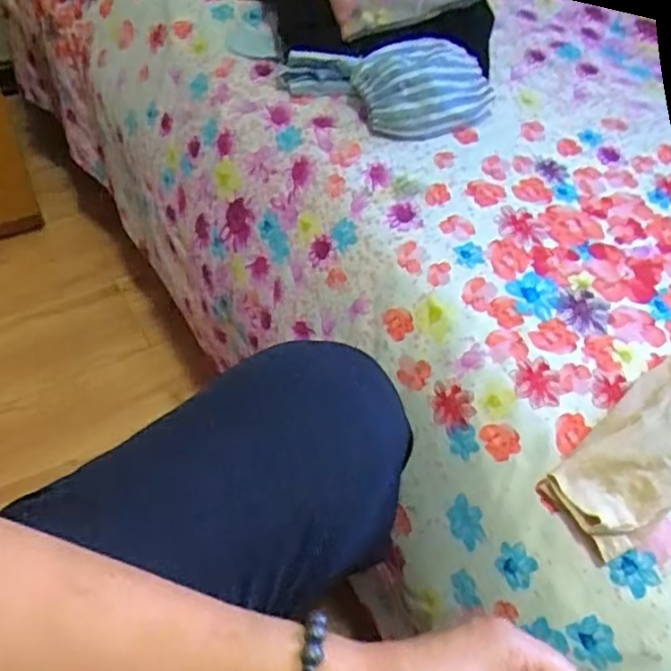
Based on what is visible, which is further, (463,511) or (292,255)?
(292,255)

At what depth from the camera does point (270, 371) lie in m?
0.45

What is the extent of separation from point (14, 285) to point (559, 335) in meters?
0.97

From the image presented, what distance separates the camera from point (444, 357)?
1.658ft

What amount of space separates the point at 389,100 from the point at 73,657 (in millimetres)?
471

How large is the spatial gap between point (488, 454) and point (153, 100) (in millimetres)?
516

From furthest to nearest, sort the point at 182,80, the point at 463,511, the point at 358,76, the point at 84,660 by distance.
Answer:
the point at 182,80 → the point at 358,76 → the point at 463,511 → the point at 84,660

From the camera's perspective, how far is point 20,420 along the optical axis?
3.167ft

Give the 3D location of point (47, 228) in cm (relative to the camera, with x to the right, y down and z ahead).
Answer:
(-47.1, -17.5, 110.4)

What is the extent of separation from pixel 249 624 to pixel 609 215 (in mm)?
442

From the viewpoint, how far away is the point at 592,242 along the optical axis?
55.1 cm

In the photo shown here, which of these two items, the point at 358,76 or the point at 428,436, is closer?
the point at 428,436

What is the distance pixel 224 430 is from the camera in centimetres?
44.4

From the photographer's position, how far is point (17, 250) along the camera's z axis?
112.0 cm

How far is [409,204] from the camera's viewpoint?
56.5cm

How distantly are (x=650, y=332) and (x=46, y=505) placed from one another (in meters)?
0.43

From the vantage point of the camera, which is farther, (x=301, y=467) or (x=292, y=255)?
(x=292, y=255)

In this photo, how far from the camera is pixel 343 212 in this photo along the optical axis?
57.5 cm

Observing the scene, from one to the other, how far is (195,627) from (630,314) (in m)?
0.38

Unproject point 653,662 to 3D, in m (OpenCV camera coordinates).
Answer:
(0.189, 0.194, 0.400)

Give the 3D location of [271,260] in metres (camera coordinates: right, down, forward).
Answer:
(-0.058, -0.068, 0.615)

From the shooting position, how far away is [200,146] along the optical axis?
0.67 m

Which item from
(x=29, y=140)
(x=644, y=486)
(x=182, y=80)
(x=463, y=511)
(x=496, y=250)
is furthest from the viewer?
(x=29, y=140)
